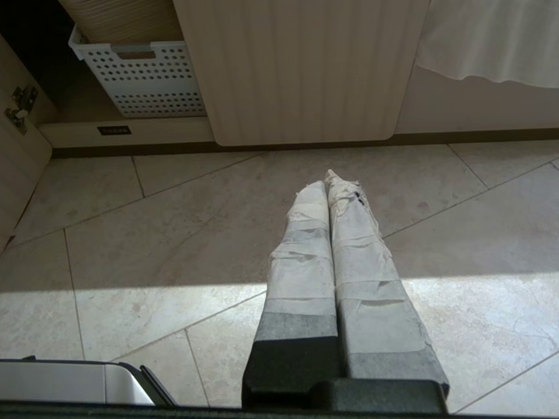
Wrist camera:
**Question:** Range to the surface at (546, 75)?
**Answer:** 723 millimetres

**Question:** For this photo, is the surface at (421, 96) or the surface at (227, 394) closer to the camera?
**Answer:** the surface at (227, 394)

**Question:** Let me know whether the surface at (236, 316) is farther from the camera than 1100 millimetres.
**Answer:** no

